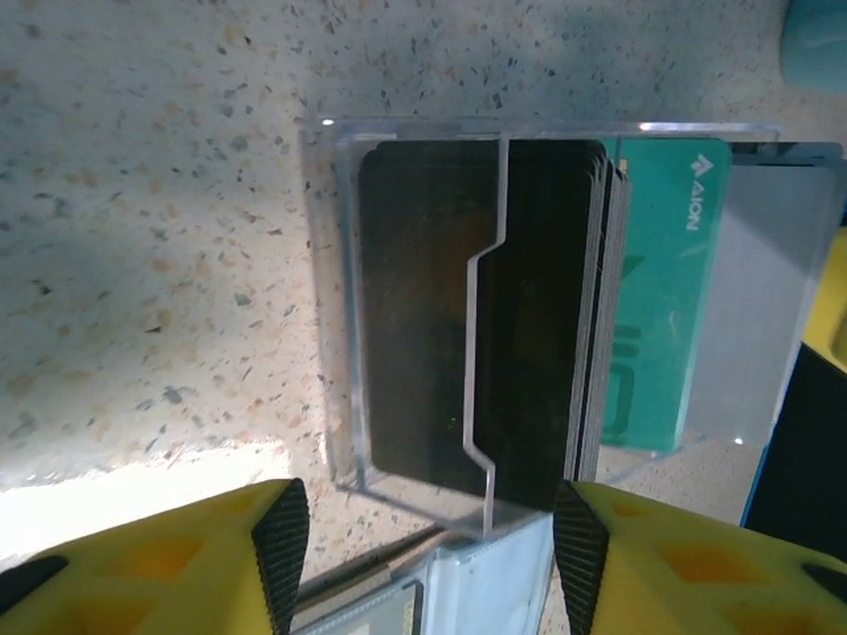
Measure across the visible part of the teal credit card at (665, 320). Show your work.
Actual size: about 8.7 cm
Endpoints: (658, 450), (676, 139)
Size in the image = sqrt((676 - 658)^2 + (450 - 139)^2) = 312 px
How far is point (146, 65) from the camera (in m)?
0.097
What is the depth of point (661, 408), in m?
0.149
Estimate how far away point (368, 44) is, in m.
0.126
